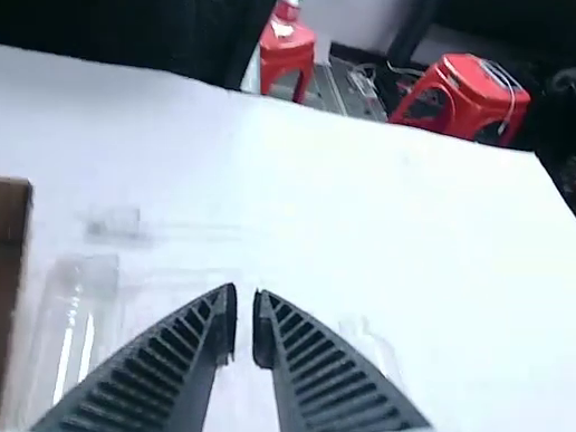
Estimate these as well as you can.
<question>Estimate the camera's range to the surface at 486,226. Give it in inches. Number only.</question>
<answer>18.6</answer>
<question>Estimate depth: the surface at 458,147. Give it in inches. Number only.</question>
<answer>22.0</answer>
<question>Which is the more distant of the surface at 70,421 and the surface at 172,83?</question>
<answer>surface at 172,83</answer>
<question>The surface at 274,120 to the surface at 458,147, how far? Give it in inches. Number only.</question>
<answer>8.4</answer>
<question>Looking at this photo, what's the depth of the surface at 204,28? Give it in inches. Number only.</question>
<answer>21.7</answer>
